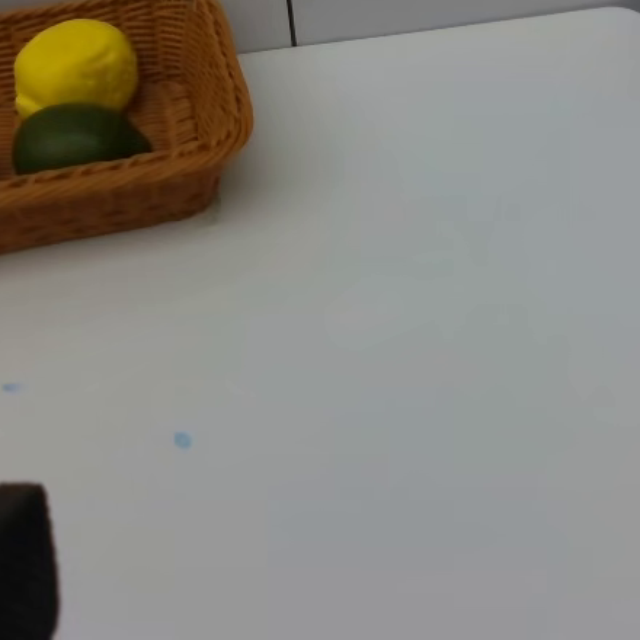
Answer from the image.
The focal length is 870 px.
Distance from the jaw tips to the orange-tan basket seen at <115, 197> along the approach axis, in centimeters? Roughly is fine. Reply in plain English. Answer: The along-axis distance from the fingertips to the orange-tan basket seen at <115, 197> works out to 37 cm.
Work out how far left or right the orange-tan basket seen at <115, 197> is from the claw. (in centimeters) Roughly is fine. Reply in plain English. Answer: Measured sideways from the fingers, the position of the orange-tan basket seen at <115, 197> is 14 cm left.
